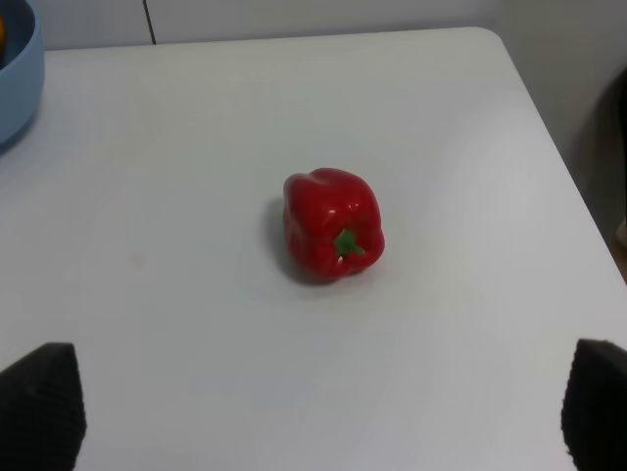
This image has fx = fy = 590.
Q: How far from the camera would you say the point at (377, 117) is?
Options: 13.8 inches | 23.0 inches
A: 23.0 inches
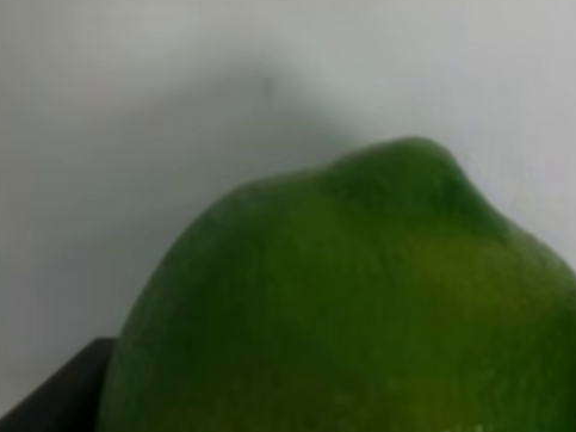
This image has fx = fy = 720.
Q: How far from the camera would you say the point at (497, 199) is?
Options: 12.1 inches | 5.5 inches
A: 5.5 inches
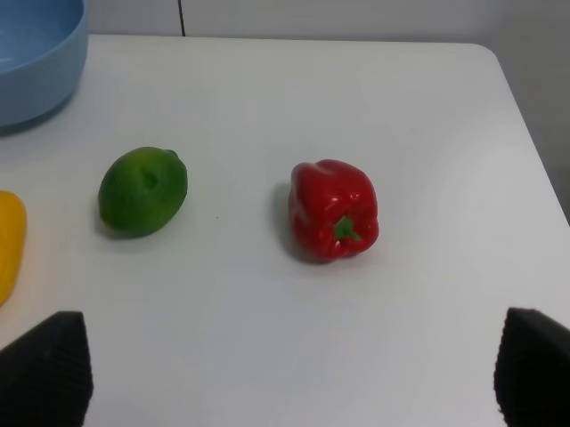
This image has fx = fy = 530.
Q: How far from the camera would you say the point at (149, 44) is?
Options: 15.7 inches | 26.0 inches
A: 26.0 inches
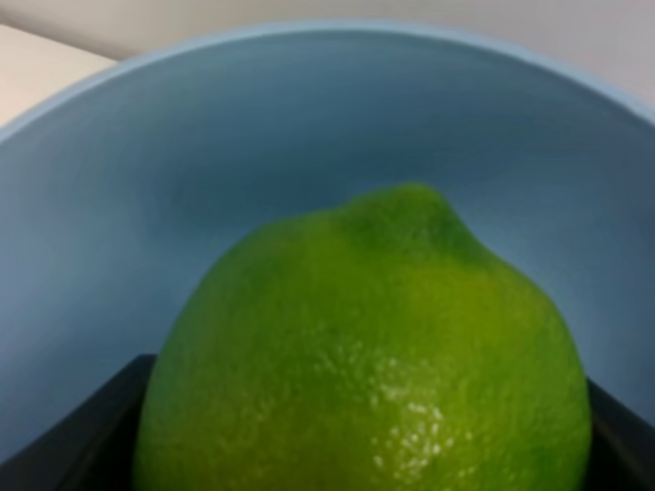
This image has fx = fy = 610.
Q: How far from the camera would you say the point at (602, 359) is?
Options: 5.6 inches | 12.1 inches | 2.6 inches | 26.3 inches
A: 5.6 inches
